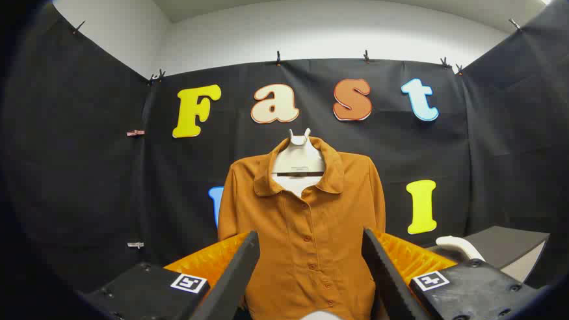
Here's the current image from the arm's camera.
Q1. Tell me the distance between the camera and the orange-brown buttoned shirt at (307, 238). Give it in centimeters.
A1. 49.4 centimetres.

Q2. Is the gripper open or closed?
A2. The gripper is open.

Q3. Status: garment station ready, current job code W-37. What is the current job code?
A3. The current job code is W-37.

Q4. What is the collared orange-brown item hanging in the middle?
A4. A shirt

Q5. Is it the point at (378, 60) or the spot at (298, 157) that's farther from the camera?
A5. The point at (378, 60).

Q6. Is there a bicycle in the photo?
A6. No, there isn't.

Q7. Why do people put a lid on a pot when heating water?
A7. A lid keeps heat in, so the water boils sooner.

